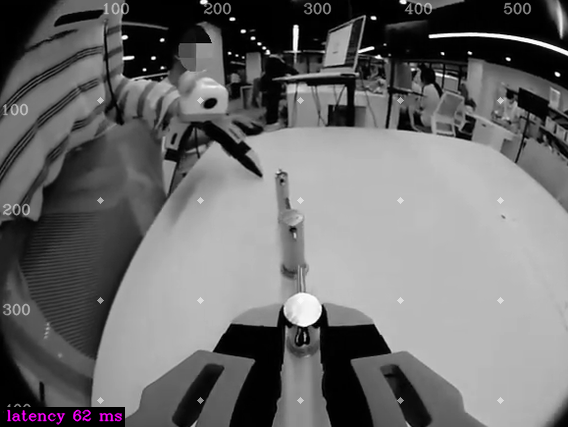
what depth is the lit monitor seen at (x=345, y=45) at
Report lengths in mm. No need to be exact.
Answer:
563
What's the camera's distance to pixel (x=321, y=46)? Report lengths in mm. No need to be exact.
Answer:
4056
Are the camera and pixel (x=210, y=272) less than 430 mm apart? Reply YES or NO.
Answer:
YES
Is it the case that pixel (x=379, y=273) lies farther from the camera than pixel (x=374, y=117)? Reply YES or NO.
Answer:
NO
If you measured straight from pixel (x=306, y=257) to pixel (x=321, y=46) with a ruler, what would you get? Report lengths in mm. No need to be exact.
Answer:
5886
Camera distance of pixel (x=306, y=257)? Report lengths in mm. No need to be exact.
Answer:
204
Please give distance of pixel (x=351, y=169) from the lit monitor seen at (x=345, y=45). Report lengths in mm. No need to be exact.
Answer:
593
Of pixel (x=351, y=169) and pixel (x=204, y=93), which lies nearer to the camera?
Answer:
pixel (x=204, y=93)
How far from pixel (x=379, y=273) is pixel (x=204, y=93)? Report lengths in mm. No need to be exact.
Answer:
318
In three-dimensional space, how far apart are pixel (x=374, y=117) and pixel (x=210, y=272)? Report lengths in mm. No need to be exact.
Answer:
2024
